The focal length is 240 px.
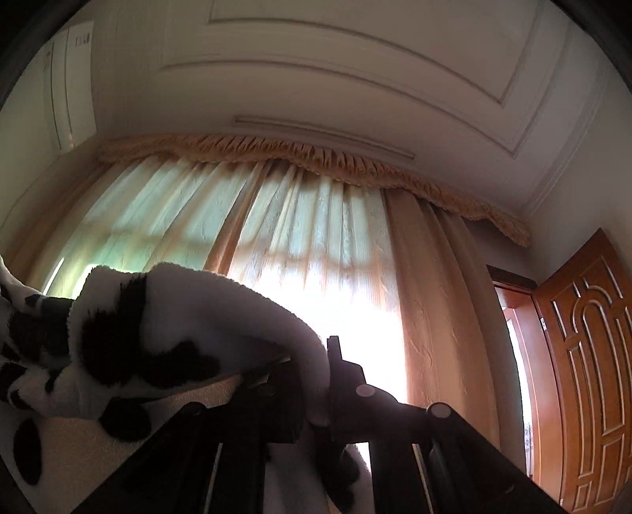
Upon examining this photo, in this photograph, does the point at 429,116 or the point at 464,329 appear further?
the point at 429,116

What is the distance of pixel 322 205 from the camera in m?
1.136

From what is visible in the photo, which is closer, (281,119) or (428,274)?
(428,274)

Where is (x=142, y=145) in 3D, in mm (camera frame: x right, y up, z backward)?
(-1155, 875, -1095)

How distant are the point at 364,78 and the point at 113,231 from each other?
161.3 cm

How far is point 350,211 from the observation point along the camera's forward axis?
3.943 feet

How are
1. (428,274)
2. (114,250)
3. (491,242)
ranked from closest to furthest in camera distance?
(114,250)
(428,274)
(491,242)

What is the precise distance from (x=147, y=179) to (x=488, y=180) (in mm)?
2483

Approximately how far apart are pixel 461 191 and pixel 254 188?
159.9cm

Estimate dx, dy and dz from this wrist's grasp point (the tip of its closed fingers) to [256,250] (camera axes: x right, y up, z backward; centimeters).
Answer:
(-22.9, 14.2, -73.8)

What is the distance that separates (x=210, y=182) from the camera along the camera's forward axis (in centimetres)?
106.2

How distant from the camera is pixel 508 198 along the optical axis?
1.673 m

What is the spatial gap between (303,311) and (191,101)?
160.5cm

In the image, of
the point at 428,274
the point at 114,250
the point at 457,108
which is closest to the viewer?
the point at 114,250

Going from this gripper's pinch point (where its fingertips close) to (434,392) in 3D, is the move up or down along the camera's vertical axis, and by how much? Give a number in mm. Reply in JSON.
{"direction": "down", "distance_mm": 353}

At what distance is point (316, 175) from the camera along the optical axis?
1302 millimetres

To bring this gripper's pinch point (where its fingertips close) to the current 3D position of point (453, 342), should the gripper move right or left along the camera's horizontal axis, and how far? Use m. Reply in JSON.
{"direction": "right", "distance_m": 0.498}

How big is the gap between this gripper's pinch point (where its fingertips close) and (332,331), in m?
0.666

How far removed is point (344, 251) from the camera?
1018mm

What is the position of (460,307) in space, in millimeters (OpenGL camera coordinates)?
(590, -119, -891)

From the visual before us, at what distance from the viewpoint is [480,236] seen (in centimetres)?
153.3

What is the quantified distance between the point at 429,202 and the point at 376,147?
0.523 metres

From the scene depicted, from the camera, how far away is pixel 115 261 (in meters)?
0.700

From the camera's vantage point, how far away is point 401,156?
1510mm

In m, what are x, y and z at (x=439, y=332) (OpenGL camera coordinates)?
(0.457, -0.203, -0.833)

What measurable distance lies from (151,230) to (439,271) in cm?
128.5

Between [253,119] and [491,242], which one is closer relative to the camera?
[253,119]
